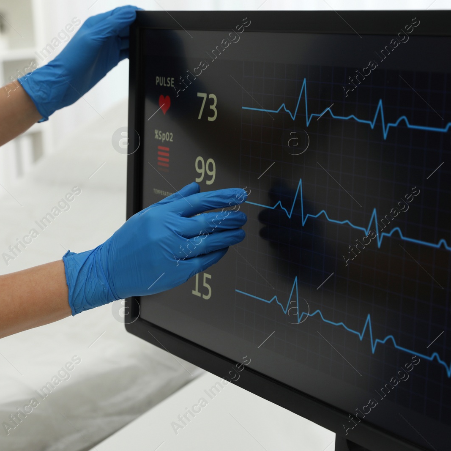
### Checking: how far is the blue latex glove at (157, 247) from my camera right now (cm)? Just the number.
81.1

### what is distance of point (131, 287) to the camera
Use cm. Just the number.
84.8

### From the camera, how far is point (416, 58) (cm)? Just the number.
66.3

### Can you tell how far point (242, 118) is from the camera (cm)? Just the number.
79.3

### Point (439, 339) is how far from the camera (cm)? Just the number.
67.9

